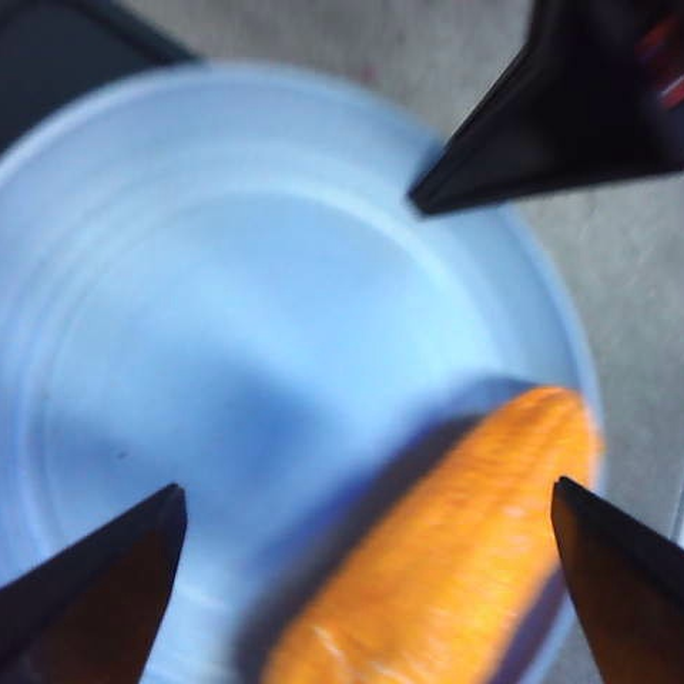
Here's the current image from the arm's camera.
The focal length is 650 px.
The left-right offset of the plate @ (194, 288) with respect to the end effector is 0.061 meters to the left.
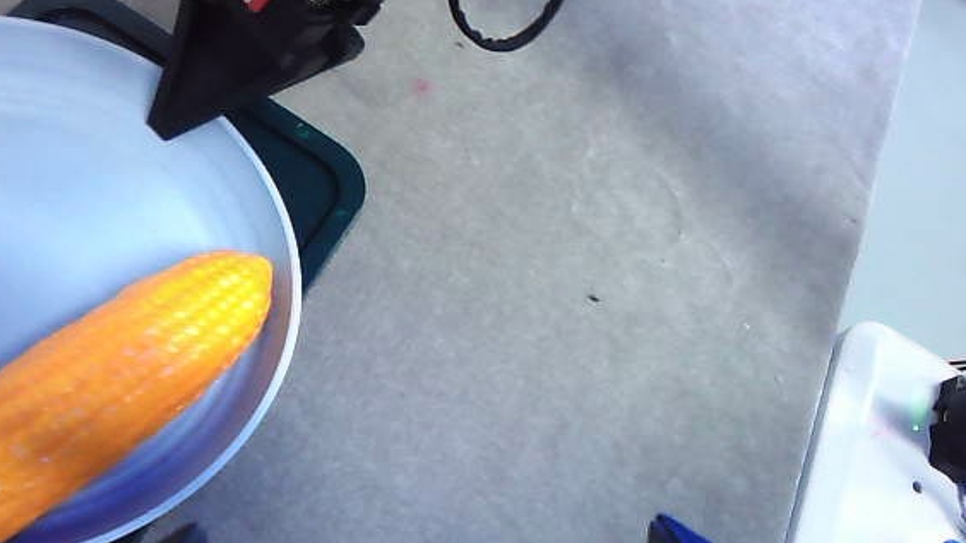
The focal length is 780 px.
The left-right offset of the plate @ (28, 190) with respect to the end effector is 0.157 meters to the left.
